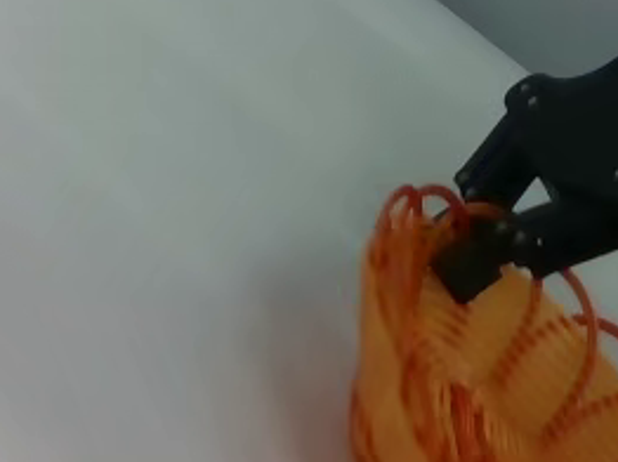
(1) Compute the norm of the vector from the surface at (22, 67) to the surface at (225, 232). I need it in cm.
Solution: 9.6 centimeters.
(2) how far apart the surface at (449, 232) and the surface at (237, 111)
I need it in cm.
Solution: 15.6 centimeters.
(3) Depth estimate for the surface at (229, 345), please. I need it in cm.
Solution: 45.3 centimeters.
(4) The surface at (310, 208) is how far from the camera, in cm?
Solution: 55.4 centimeters.
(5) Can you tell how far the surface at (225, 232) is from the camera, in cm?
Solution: 50.5 centimeters.
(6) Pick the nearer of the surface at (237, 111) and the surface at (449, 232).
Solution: The surface at (449, 232).
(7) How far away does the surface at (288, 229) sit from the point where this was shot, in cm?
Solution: 53.2 centimeters.
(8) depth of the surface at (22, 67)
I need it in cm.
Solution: 51.7 centimeters.
